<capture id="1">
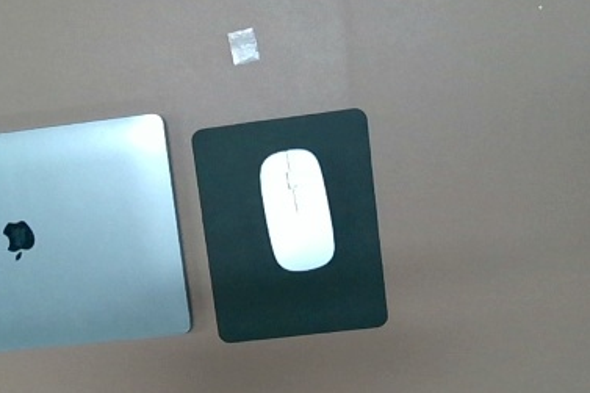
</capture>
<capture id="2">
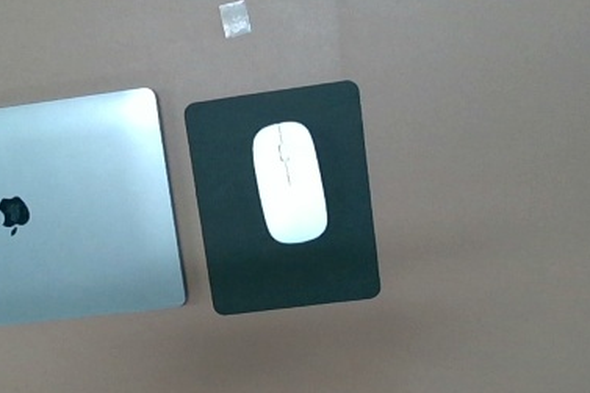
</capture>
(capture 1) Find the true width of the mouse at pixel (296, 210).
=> My estimate is 60 millimeters.
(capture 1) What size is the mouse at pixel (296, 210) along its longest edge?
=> 114 millimeters, roughly.
